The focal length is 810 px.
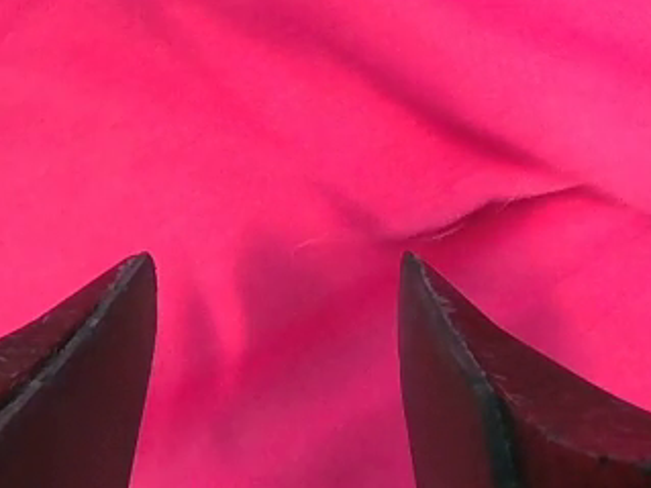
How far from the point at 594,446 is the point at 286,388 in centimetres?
12.2

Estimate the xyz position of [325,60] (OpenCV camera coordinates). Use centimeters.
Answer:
(0.0, -3.9, 16.7)

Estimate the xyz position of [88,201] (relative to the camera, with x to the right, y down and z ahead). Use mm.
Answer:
(-55, -10, 183)

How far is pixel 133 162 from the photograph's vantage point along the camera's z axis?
18.0cm

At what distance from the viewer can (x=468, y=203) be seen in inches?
6.66

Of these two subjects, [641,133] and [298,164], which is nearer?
[641,133]

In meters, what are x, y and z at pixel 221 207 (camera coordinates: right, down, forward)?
(-0.023, -0.008, 0.180)

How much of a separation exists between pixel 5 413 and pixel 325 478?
0.12m

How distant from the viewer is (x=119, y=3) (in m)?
0.17

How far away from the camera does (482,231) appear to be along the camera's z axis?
0.17 meters

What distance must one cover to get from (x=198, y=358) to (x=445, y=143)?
0.243 ft

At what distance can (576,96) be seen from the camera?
15.7cm

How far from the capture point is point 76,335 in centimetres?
10.4

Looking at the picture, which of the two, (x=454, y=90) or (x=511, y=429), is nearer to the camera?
(x=511, y=429)

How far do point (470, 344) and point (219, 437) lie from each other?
0.10 metres

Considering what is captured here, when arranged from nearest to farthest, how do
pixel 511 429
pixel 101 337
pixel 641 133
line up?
pixel 511 429 → pixel 101 337 → pixel 641 133

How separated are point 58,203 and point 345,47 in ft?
0.25

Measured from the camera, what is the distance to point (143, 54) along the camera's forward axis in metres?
0.17

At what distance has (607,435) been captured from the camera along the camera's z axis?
0.238ft

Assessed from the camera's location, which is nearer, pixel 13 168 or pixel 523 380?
pixel 523 380

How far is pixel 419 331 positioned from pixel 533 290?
63 mm

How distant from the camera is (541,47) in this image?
0.514 feet

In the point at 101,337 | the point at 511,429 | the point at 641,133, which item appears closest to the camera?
the point at 511,429
